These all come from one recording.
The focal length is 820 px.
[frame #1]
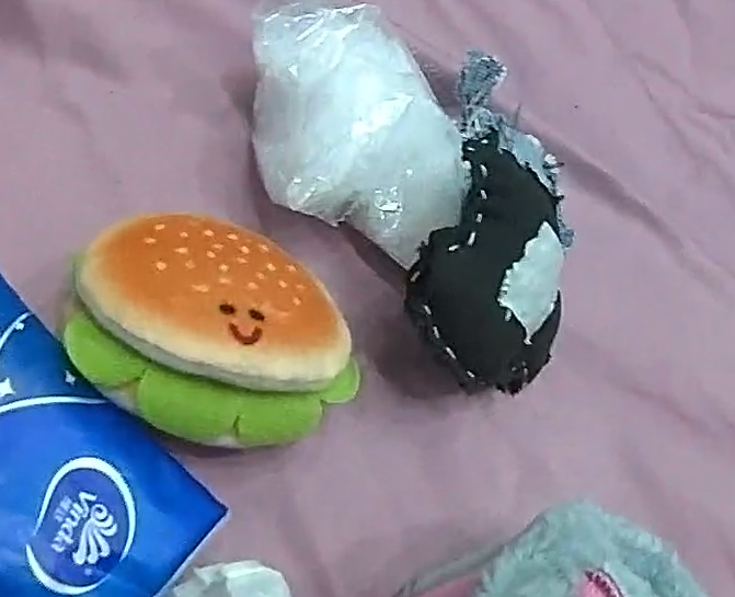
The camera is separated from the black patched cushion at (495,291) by 17.5 cm.
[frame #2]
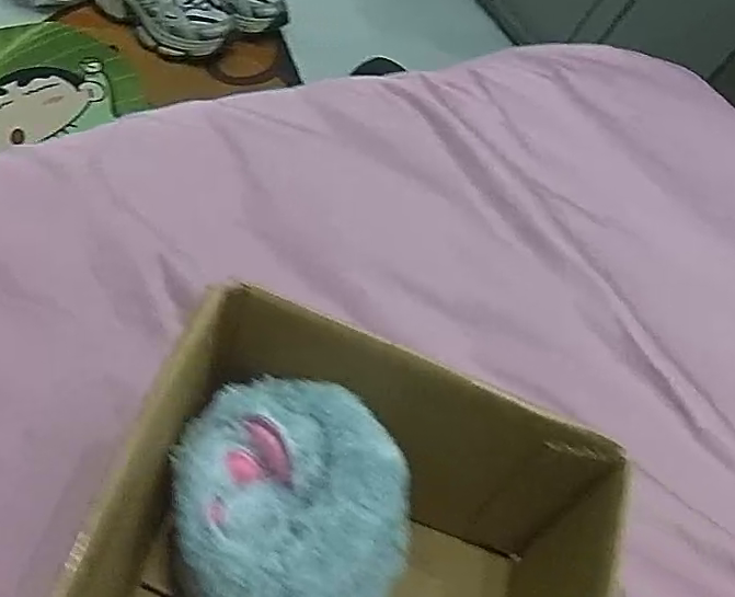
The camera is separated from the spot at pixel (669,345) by 42.9 cm.
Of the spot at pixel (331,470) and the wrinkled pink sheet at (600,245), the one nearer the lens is the spot at pixel (331,470).
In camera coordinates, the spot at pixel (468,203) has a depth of 44.5 cm.
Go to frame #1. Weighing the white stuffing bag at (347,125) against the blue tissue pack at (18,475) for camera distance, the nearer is the blue tissue pack.
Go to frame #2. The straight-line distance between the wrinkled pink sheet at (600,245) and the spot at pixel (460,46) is 102.7 cm.
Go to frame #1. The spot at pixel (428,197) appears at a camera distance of 17.8 cm.
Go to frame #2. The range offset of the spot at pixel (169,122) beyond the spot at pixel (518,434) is 15.0 cm.
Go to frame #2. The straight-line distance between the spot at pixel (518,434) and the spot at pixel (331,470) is 6.4 cm.
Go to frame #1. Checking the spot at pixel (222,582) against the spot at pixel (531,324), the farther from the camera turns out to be the spot at pixel (531,324).
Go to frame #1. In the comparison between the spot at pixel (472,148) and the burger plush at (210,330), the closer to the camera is the burger plush at (210,330).
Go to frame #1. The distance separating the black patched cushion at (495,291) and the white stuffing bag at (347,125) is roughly 4.9 cm.
